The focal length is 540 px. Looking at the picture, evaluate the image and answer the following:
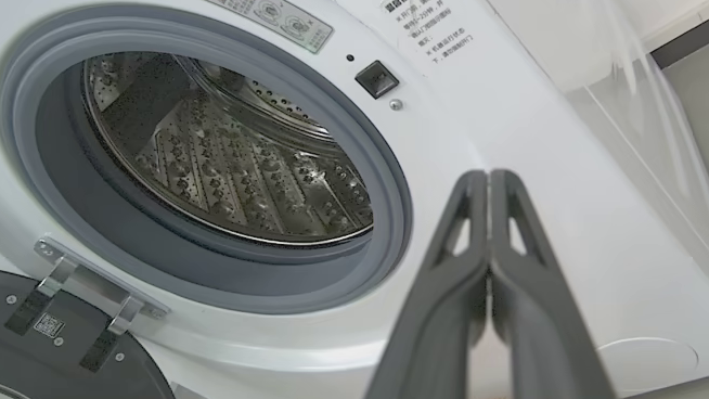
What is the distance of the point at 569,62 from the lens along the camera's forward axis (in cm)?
36.1

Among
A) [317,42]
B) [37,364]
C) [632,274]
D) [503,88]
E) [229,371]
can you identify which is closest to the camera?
[503,88]

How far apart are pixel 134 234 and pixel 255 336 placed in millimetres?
166

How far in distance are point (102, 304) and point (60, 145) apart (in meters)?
0.18

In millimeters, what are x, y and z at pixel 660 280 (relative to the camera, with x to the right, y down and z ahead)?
(248, 69, 405)

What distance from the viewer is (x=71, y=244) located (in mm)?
593

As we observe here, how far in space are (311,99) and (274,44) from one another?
0.142ft

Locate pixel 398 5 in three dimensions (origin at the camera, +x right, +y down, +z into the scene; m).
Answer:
(0.023, -0.109, 0.298)

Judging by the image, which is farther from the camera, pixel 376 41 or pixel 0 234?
pixel 0 234

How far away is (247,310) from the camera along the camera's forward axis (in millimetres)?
608

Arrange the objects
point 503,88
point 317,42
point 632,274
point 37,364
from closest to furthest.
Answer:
point 503,88, point 317,42, point 632,274, point 37,364

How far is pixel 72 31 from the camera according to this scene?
0.40 m

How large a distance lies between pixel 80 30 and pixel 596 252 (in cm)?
39.8

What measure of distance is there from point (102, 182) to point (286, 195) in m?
0.30

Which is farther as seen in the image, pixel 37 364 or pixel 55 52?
pixel 37 364

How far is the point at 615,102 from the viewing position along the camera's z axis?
0.41 m

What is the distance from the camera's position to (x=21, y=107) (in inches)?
18.28

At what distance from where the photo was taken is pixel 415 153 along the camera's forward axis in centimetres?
39.9

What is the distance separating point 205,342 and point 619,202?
19.40 inches

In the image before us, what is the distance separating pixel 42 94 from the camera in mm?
460

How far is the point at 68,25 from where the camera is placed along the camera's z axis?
15.55 inches

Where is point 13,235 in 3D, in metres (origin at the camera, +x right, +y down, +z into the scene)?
(-0.322, 0.033, 0.601)

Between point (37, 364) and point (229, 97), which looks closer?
point (37, 364)
